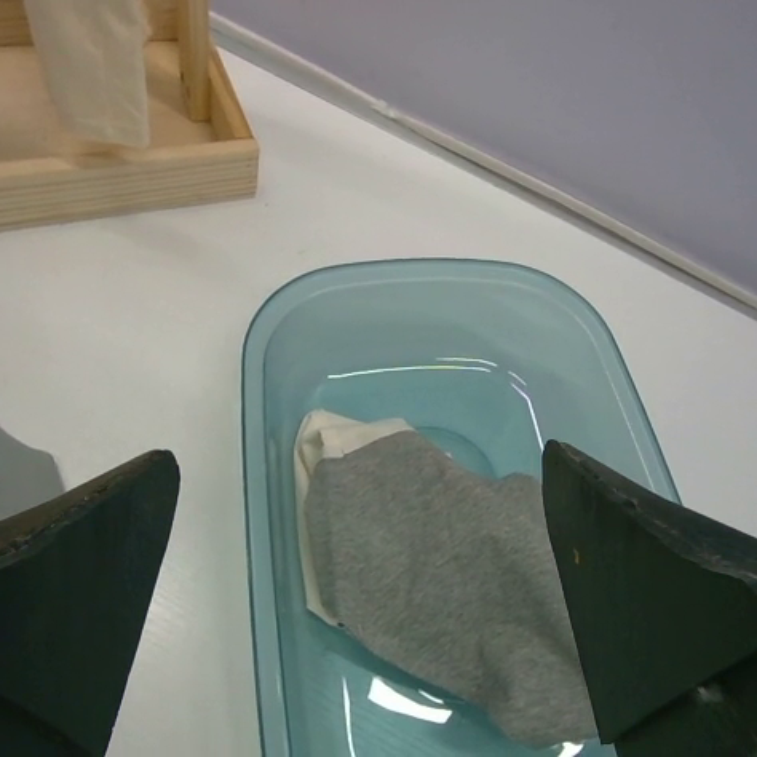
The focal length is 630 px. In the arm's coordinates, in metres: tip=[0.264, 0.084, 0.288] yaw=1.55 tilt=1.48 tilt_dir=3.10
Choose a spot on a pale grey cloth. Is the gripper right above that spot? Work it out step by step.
Pale grey cloth: at (432, 553)
Going straight down, the gripper lands at: (285, 646)
Offset right in the image ≈ 0.080 m
Offset up in the image ≈ 0.056 m
Image right, in the arm's axes = (cos(yaw), sin(yaw)) = (cos(1.55), sin(1.55)) = (0.021, 1.000)
Image up, in the arm's axes = (-sin(yaw), cos(yaw)) = (-1.000, 0.021)
Move = offset right · image right + offset up · image up = 0.080 · (0.021, 1.000) + 0.056 · (-1.000, 0.021) = (-0.054, 0.081) m
Target = tip + move = (0.264, 0.084) + (-0.054, 0.081) = (0.210, 0.165) m
Distance to move = √((-0.054)² + 0.081²) = 0.097 m
Lined up (within 0.02 m)? 0.097 ≥ 0.02, so no
